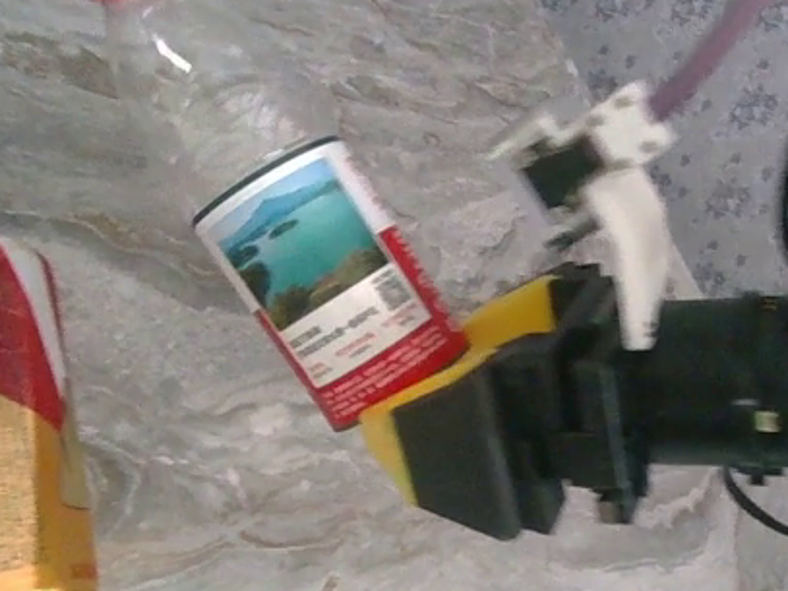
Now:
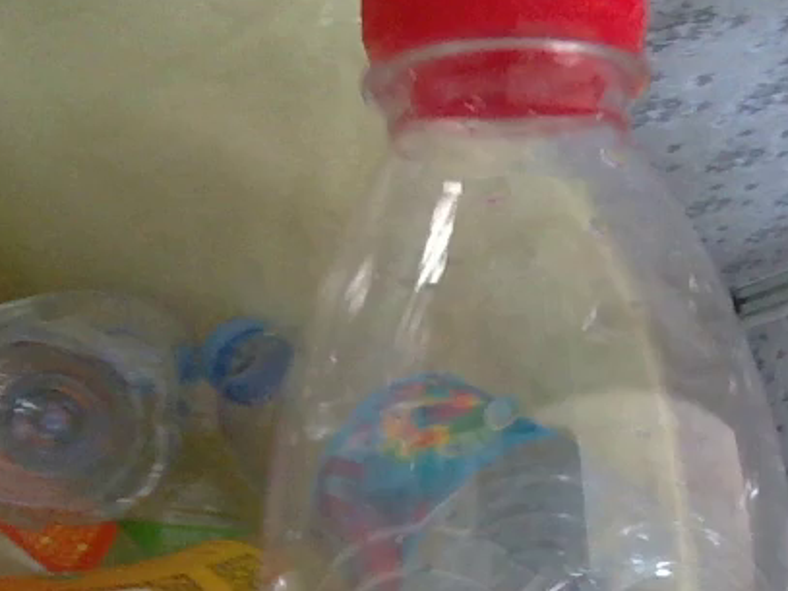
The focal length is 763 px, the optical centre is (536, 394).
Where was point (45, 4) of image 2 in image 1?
out of view
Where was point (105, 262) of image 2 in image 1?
out of view
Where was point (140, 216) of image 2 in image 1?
out of view
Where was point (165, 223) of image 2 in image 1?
out of view
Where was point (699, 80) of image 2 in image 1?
out of view
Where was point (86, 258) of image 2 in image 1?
out of view
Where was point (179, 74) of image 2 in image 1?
out of view
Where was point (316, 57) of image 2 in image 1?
out of view
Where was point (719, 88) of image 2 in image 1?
out of view
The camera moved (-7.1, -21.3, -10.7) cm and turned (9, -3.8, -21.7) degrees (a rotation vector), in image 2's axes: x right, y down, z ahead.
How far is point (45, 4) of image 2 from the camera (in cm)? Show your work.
Match in image 1: out of view, so can't triangulate
Estimated depth ≈ 14.0 cm
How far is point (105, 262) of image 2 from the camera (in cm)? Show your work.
Match in image 1: out of view, so can't triangulate
Estimated depth ≈ 20.9 cm
